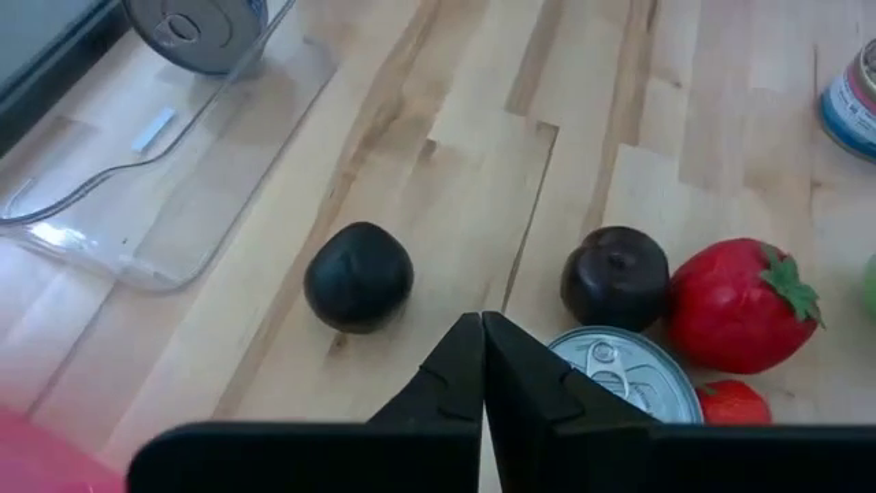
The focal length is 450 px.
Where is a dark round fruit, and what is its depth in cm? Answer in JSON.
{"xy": [357, 275], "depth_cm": 21.5}
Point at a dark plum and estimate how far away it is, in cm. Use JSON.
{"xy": [615, 278], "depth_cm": 22.0}
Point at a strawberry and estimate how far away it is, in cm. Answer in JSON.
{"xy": [741, 307], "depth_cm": 20.4}
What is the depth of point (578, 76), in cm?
34.6
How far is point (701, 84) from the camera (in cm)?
34.4
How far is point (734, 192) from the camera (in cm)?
30.0
